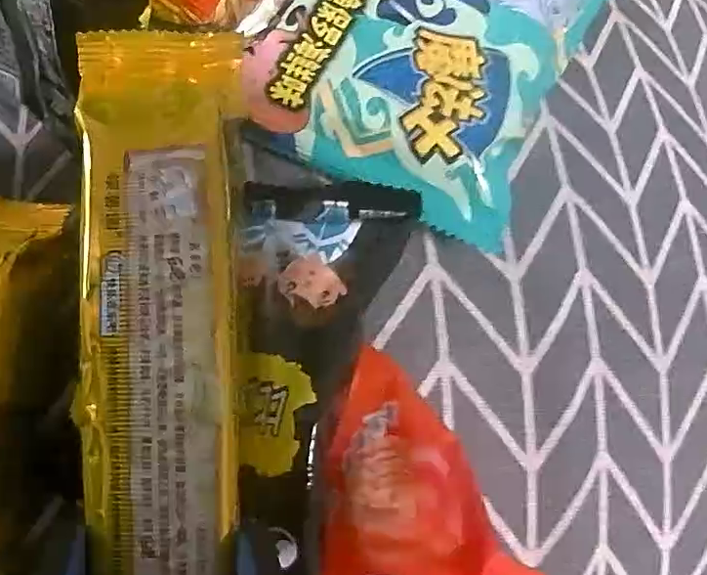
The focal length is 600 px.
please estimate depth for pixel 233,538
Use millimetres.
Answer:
roughly 105 millimetres
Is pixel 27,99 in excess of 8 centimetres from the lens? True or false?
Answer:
true
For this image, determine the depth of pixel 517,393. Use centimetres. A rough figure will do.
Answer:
roughly 18 centimetres
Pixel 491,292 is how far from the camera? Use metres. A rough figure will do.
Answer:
roughly 0.19 metres
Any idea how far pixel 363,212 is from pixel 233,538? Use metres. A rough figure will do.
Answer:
roughly 0.09 metres
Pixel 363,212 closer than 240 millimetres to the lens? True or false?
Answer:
true
